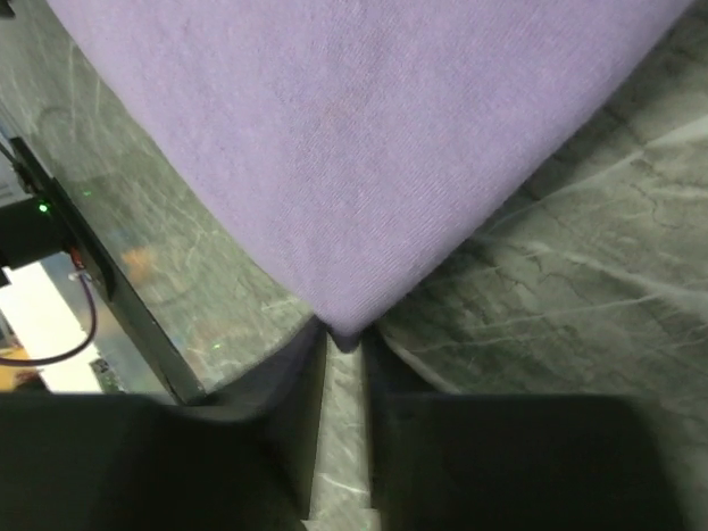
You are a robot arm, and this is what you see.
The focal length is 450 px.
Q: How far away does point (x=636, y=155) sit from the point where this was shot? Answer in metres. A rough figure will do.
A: 0.08 metres
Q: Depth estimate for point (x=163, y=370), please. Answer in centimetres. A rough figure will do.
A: 44 centimetres
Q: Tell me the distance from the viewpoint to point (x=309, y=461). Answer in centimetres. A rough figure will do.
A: 10 centimetres
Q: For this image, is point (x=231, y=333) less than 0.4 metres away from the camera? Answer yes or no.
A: yes
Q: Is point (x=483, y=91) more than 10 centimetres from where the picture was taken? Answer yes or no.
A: no
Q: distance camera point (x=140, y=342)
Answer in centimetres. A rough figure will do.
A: 47 centimetres
